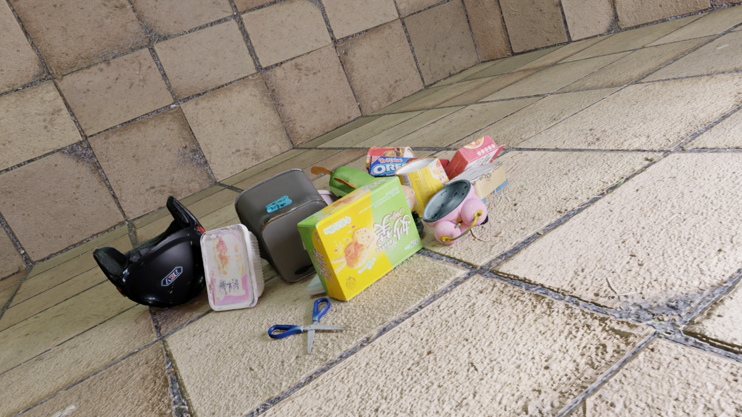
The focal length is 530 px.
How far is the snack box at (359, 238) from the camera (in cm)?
99.9
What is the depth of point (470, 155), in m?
1.277
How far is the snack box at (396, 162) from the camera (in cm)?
139.0
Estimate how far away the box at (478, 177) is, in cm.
117.8
